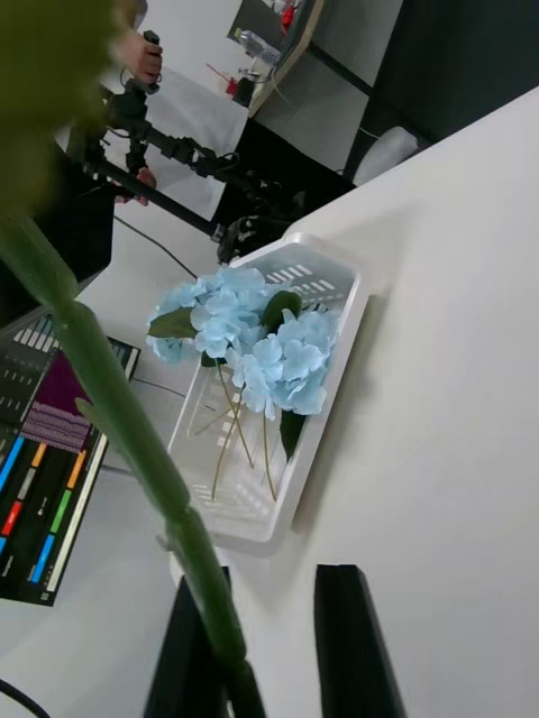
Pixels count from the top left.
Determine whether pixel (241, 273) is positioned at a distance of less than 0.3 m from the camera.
no
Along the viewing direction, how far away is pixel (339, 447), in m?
0.499 m
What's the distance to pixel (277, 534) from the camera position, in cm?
49.1 cm
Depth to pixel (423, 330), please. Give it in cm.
44.2 cm
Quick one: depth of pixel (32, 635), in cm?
207.7 cm
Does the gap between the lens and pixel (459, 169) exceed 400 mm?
yes
